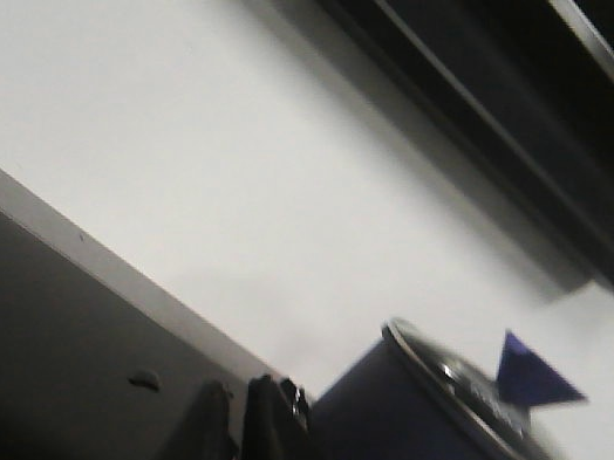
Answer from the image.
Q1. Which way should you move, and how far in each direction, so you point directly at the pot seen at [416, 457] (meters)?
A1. 0.095 right, 0.132 down

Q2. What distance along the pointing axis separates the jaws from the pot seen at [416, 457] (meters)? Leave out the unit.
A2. 0.149

